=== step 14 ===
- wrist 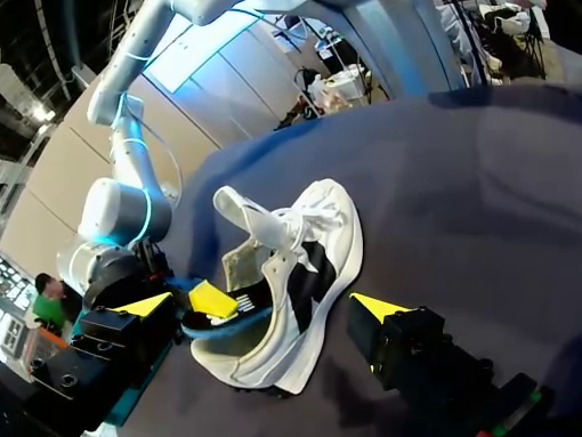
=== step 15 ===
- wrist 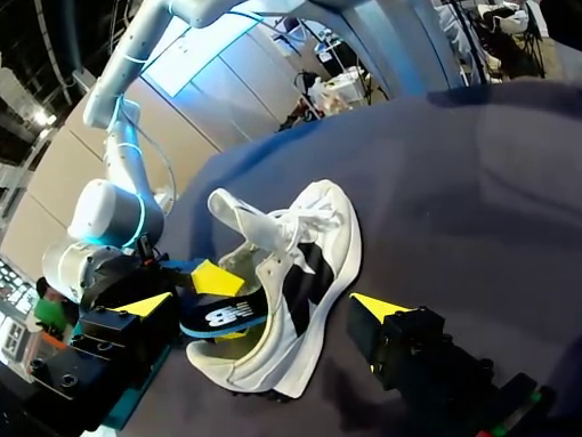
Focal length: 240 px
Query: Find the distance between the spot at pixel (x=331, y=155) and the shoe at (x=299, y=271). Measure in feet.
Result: 1.0
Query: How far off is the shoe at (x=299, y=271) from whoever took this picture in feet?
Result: 0.7
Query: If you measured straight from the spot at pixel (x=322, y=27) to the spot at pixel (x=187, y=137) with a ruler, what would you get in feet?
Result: 6.4
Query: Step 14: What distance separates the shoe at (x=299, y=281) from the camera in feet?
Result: 0.7
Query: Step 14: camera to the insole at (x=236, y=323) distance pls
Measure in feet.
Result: 0.6
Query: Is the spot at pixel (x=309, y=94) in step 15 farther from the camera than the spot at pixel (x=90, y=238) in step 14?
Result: Yes.
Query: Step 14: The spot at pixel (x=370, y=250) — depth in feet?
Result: 0.9
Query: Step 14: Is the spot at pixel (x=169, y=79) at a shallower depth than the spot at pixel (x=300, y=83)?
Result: Yes.
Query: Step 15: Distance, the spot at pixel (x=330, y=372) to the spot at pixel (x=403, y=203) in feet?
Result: 0.7
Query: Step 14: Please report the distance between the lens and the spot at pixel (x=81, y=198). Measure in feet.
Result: 5.3
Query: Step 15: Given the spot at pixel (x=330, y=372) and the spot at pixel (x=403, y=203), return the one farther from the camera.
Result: spot at pixel (x=403, y=203)
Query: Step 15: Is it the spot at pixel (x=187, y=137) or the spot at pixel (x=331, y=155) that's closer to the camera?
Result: spot at pixel (x=331, y=155)
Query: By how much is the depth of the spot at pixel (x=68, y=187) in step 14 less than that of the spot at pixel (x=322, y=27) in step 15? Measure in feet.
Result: 1.9
